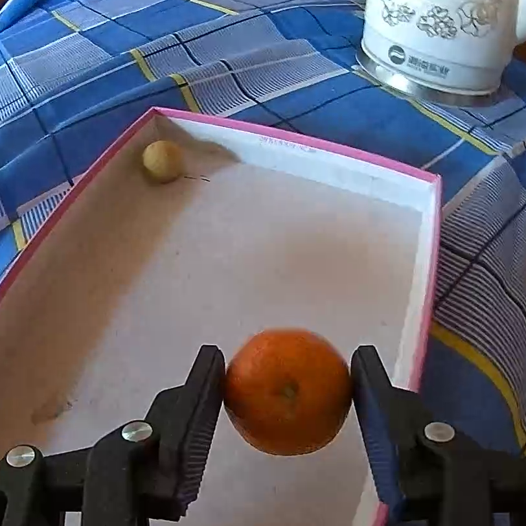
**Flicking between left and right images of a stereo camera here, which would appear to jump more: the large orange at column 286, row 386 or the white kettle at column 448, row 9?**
The large orange

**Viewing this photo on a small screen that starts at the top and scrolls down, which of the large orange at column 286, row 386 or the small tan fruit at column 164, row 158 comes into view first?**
The small tan fruit

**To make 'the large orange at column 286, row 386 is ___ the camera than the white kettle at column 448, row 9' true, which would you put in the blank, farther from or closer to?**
Closer to

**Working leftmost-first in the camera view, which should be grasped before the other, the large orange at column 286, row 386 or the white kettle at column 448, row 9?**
The large orange

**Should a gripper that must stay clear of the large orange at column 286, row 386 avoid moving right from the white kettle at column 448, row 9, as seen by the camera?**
No

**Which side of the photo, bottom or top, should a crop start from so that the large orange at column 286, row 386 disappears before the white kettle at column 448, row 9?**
Bottom

